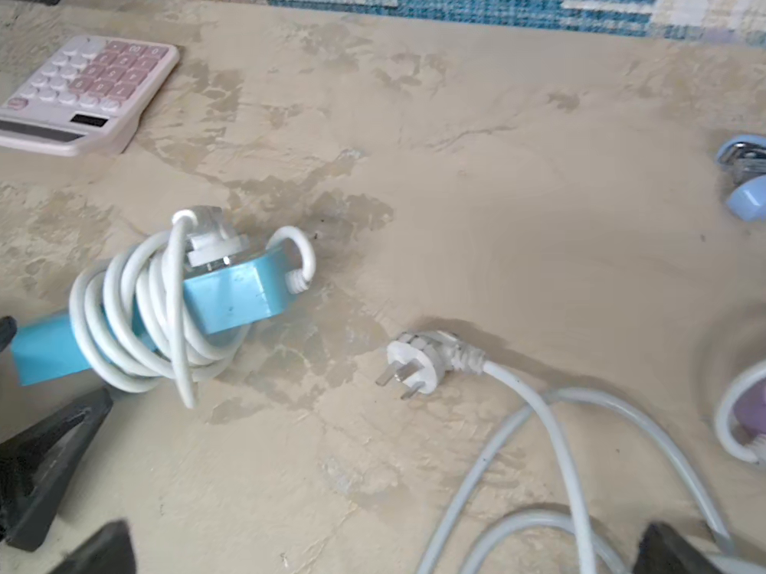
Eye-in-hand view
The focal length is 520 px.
For an observer opposite the camera and looking at it, does the light-blue power strip at (233, 296) appear to the right of the pink calculator at (74, 111)? no
If the robot clears objects from right to left in the image, which does it pick first, the light-blue power strip at (233, 296) or the pink calculator at (74, 111)? the light-blue power strip
Dragging both straight at the camera, does the pink calculator at (74, 111) reach it after the light-blue power strip at (233, 296)? yes
